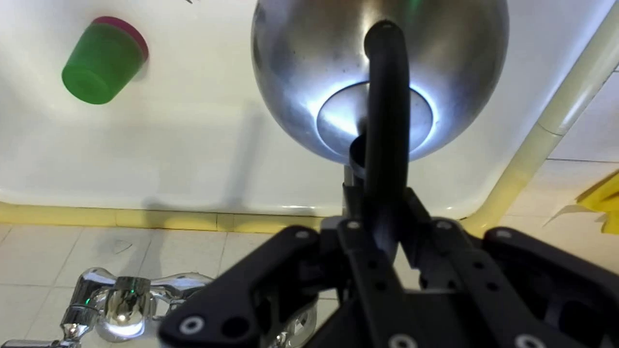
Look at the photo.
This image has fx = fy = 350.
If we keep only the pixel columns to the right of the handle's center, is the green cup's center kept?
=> no
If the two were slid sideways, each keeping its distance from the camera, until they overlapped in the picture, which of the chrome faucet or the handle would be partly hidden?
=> the chrome faucet
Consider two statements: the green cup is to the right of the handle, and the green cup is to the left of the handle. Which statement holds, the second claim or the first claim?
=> the second claim
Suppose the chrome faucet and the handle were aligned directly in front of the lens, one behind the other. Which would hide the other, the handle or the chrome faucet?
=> the handle
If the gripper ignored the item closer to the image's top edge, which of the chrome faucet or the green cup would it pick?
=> the chrome faucet
